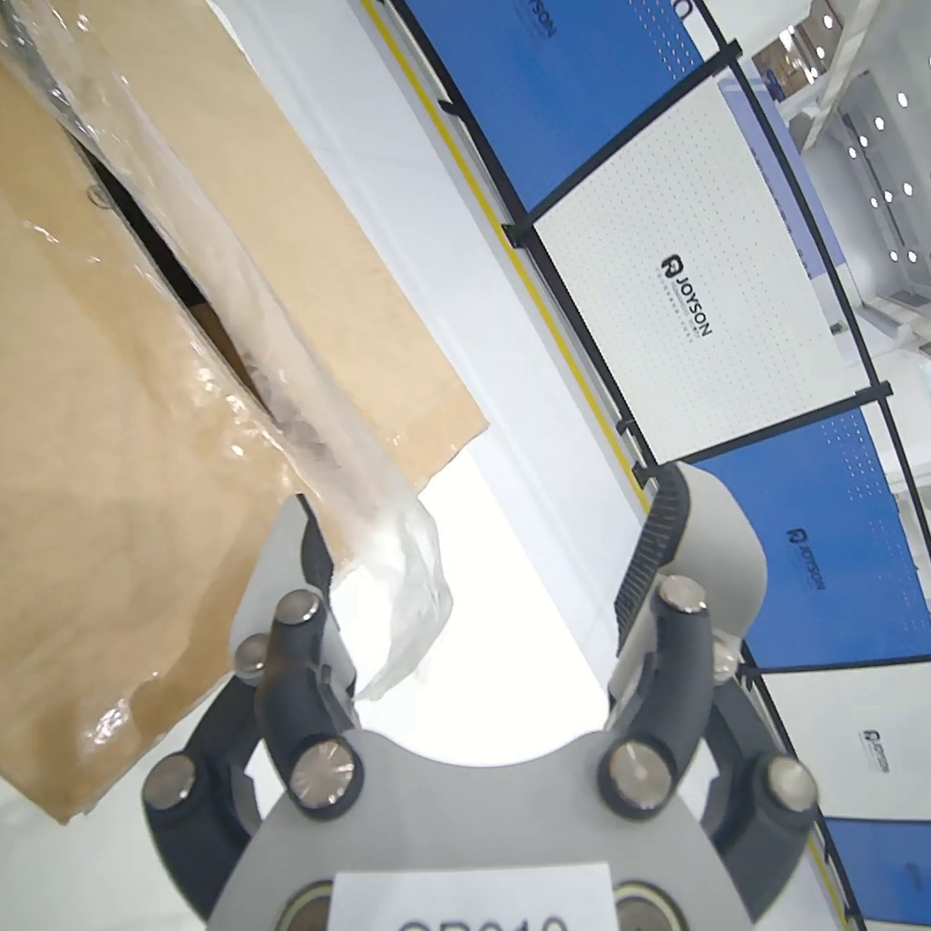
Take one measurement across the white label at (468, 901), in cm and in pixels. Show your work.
True size ≈ 3.1 cm
Edges: (331, 906), (613, 896)
Apparent size = √((613 − 331)² + (906 − 896)²) = 282 px
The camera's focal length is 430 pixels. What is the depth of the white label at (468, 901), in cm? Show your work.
Depth = focal length × true size ÷ apparent size = 430 × 3.1 ÷ 282 = 4.7 cm
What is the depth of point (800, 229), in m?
1.68
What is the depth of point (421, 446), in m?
0.20
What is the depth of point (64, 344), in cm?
11.8
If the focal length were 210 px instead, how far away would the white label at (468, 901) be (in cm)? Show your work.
Depth = focal length × true size ÷ apparent size = 210 × 3.1 ÷ 282 = 2.3 cm
